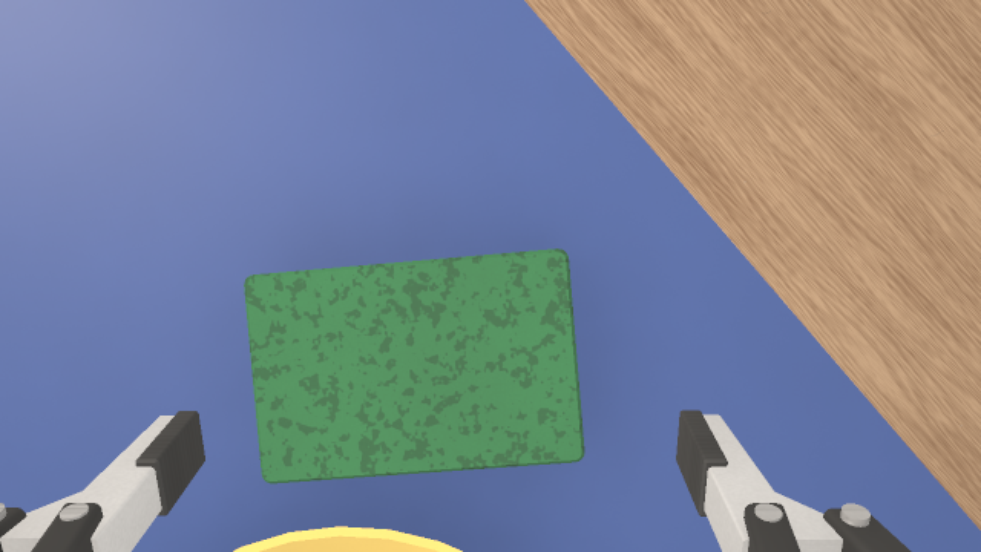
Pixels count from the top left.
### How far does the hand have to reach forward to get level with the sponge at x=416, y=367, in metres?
0.050 m.

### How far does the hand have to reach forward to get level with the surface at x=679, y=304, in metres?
0.081 m.

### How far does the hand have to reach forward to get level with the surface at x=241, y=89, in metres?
0.107 m.

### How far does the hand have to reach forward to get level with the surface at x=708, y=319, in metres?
0.080 m.

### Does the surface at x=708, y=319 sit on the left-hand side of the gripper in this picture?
No.

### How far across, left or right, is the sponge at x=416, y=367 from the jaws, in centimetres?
1.1 cm to the left.

